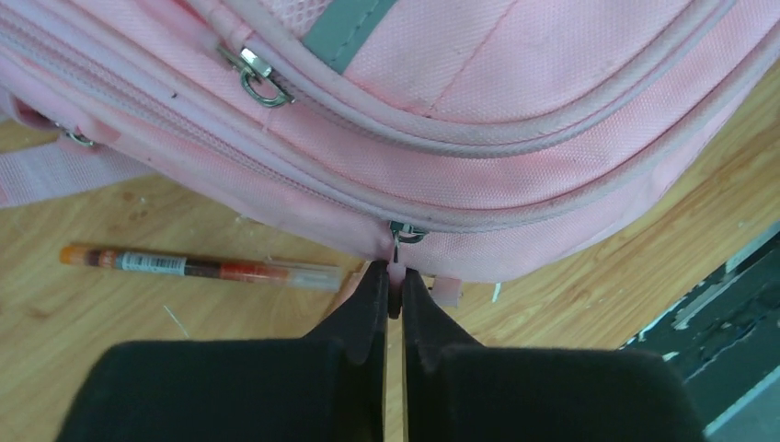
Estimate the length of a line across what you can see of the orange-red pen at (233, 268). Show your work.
Actual size ≈ 14.5 cm
Endpoints: (61, 251), (340, 279)
Size in the image = √((340 − 61)² + (279 − 251)²) = 280 px
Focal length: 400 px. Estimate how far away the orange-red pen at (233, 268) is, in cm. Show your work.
Distance = focal length × actual size / size in the image = 400 × 14.5 / 280 = 20.7 cm
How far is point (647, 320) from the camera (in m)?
0.295
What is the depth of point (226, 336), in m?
0.230
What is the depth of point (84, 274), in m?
0.208
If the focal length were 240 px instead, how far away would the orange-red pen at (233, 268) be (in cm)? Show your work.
Distance = focal length × actual size / size in the image = 240 × 14.5 / 280 = 12.4 cm
